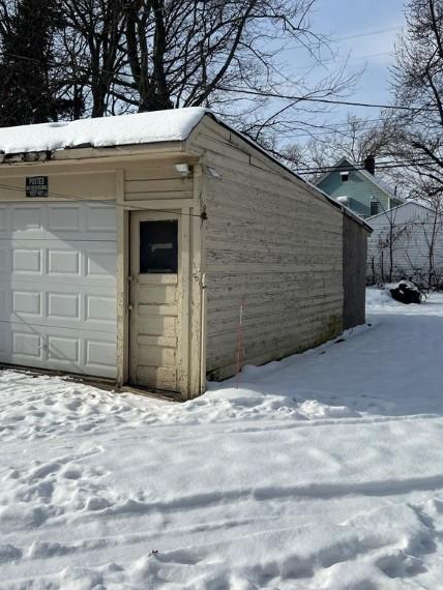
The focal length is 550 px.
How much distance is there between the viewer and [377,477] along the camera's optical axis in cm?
394

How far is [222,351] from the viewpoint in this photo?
20.9 feet

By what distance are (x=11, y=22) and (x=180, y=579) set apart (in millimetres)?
17592

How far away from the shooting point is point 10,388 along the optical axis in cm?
627

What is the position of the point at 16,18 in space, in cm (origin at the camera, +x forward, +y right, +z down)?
(1589, -617, -832)

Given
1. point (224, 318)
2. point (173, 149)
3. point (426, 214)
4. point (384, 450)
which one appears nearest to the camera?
point (384, 450)

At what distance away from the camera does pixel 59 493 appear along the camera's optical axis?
11.7 ft

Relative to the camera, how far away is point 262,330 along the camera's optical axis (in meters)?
7.48

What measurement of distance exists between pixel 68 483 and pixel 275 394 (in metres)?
2.74

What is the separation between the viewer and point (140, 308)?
6291 millimetres

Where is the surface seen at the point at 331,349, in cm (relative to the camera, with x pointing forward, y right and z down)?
(969, 194, 95)

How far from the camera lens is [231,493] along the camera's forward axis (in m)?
3.66

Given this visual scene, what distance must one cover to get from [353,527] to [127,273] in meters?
3.88

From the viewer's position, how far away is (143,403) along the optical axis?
580 cm

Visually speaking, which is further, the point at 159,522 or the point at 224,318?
the point at 224,318

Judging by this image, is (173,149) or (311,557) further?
(173,149)

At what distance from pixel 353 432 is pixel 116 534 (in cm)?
249

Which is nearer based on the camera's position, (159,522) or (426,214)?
(159,522)

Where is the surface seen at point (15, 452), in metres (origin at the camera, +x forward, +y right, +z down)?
(4.25, -1.59, 1.21)

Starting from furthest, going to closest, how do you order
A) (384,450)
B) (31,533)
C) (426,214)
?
1. (426,214)
2. (384,450)
3. (31,533)

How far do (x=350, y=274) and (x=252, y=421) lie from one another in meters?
7.87

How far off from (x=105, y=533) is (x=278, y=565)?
3.25 ft

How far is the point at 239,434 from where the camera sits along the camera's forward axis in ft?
15.6
